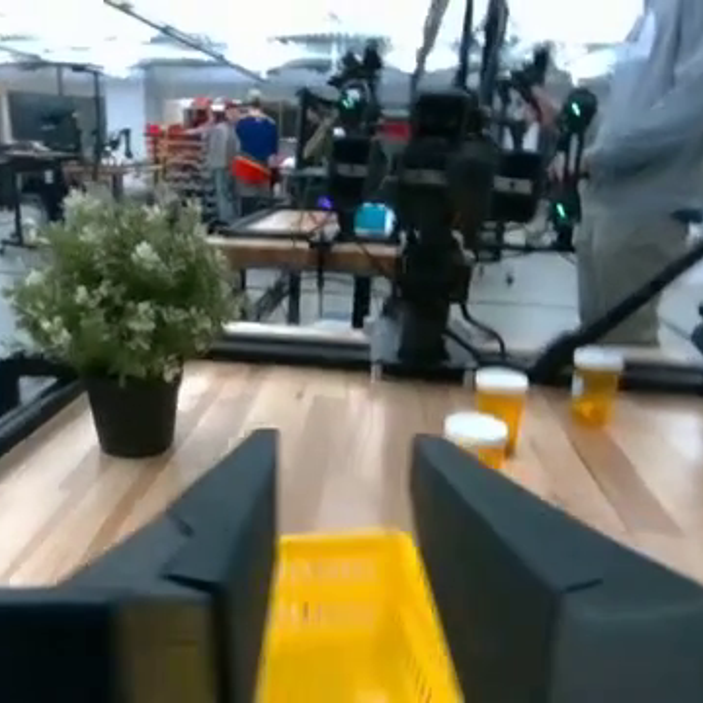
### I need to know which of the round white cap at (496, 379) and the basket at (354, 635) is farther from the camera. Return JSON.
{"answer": "round white cap"}

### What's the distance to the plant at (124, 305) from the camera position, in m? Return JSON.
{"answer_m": 0.480}

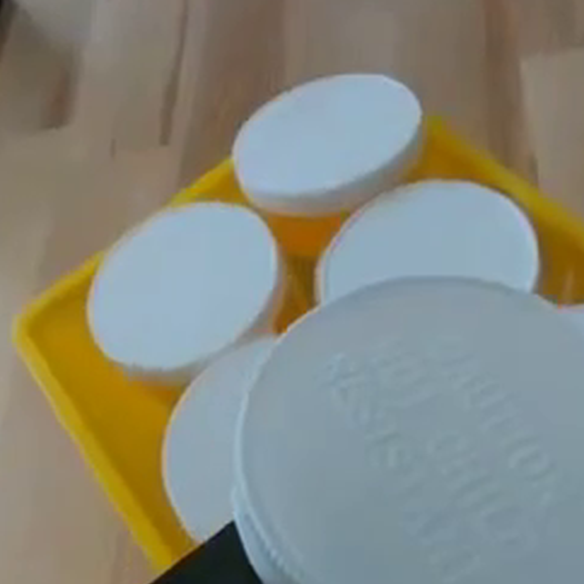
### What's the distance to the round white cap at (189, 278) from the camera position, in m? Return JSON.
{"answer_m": 0.170}

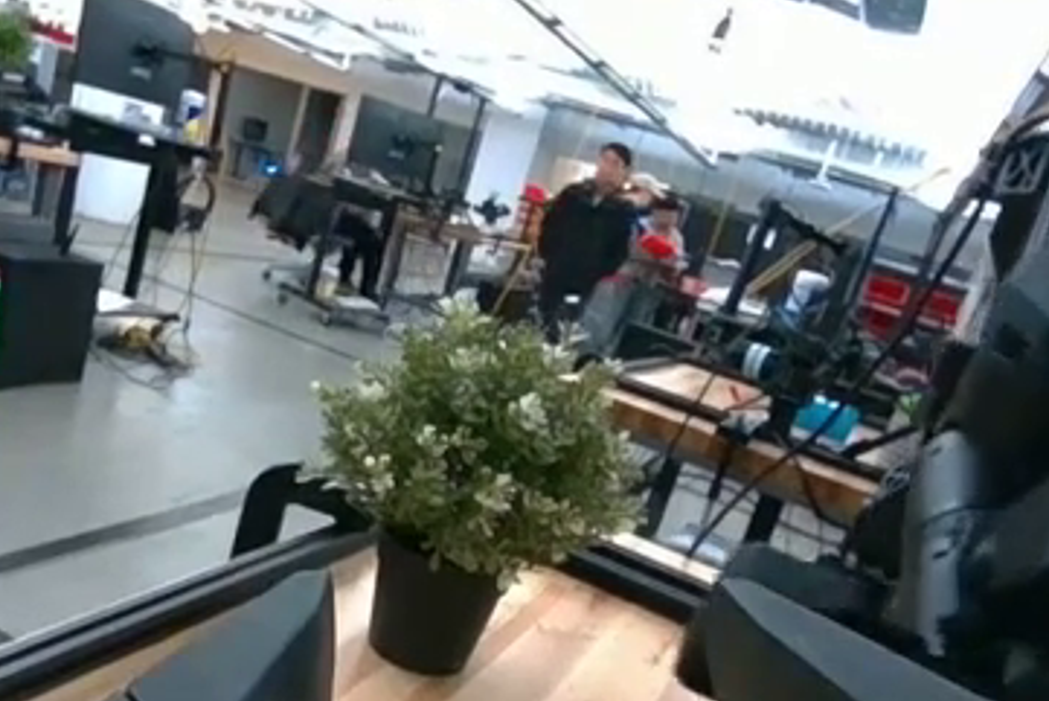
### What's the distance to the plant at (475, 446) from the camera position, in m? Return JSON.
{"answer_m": 0.503}

